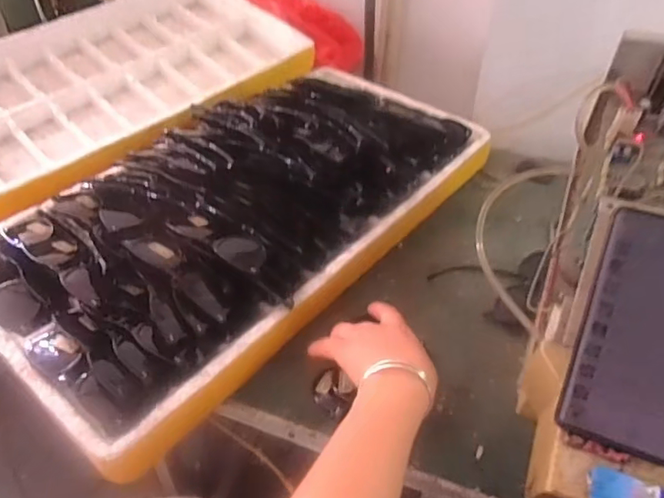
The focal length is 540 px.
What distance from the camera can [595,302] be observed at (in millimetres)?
395

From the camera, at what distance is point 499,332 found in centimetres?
62.8

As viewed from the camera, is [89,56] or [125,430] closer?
[125,430]

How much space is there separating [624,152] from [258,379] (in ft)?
1.320

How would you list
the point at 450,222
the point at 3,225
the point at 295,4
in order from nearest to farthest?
the point at 3,225 < the point at 450,222 < the point at 295,4

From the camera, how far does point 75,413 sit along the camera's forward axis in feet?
1.558

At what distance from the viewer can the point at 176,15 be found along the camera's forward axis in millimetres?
1061

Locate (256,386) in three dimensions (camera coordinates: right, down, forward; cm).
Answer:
(-7.9, 14.4, 56.1)

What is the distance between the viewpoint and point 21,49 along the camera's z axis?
90.4cm

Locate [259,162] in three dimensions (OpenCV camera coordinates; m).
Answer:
(-0.092, -0.111, 0.676)

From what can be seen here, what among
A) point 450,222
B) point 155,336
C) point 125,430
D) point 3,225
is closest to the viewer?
point 125,430

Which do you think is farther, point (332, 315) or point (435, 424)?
point (332, 315)

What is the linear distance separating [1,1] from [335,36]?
0.639 metres

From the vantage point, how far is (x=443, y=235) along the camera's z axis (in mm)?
758

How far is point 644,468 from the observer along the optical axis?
37.4 cm

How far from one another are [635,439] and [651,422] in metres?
0.016

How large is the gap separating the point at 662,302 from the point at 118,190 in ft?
1.804

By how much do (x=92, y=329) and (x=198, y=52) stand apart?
60.3cm

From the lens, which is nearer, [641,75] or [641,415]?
[641,415]

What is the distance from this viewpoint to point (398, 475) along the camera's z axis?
382 millimetres

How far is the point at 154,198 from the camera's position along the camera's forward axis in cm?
62.1

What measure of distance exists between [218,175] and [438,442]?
38.1cm

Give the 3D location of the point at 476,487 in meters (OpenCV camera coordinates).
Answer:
(0.131, 0.216, 0.497)
